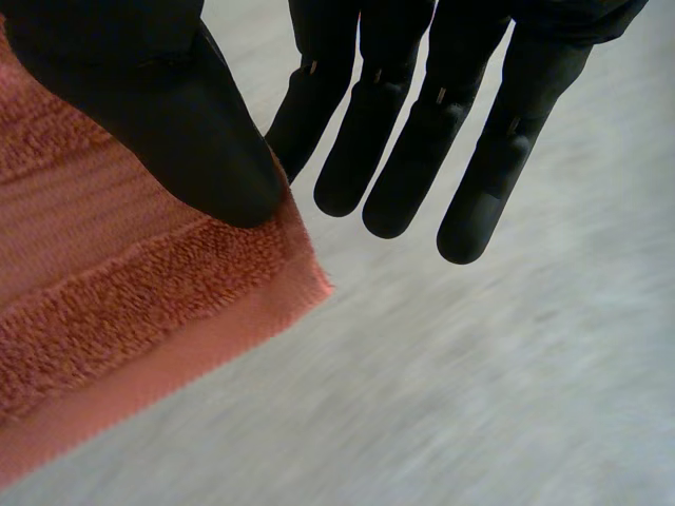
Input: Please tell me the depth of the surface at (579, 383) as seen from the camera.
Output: The surface at (579, 383) sits 25.9 inches from the camera.
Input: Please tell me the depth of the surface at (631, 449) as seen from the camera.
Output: The surface at (631, 449) sits 26.9 inches from the camera.
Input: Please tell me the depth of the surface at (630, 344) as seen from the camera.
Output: The surface at (630, 344) sits 27.8 inches from the camera.
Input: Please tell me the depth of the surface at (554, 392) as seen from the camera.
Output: The surface at (554, 392) sits 25.2 inches from the camera.
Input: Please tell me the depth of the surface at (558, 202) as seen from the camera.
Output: The surface at (558, 202) sits 26.9 inches from the camera.
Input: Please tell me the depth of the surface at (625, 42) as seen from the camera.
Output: The surface at (625, 42) sits 30.5 inches from the camera.
